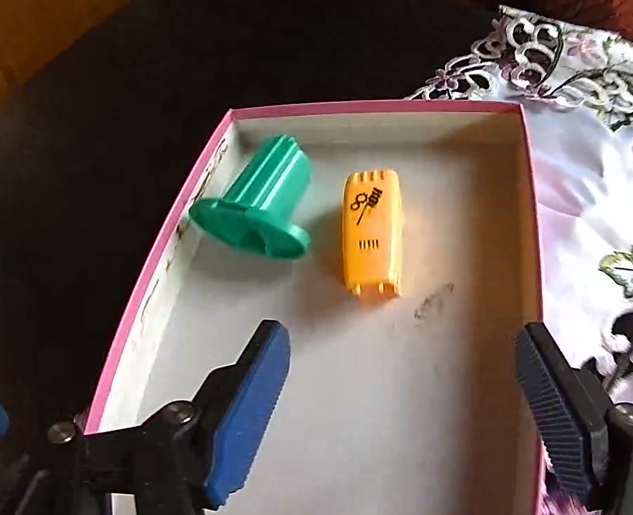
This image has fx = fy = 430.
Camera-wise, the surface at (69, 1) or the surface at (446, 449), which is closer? The surface at (446, 449)
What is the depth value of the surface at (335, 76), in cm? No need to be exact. 32 centimeters
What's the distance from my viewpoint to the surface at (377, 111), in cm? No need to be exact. 24 centimeters
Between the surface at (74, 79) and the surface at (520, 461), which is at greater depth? The surface at (74, 79)
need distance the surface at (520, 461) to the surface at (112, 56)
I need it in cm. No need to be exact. 61 centimeters
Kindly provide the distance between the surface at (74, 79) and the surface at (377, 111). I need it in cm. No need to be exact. 49 centimeters
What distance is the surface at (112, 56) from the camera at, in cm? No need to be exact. 49 centimeters
